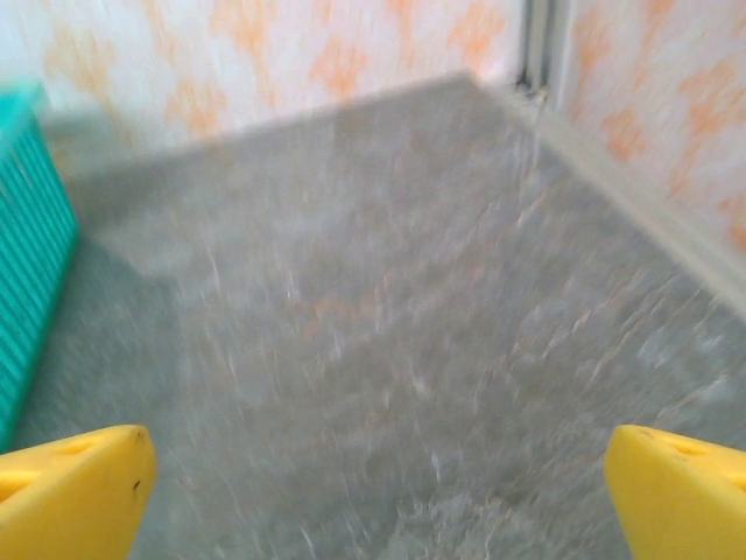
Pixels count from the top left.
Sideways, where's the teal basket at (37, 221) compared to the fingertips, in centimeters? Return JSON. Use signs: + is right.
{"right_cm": -22}
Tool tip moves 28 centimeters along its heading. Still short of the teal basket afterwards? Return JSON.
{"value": false}
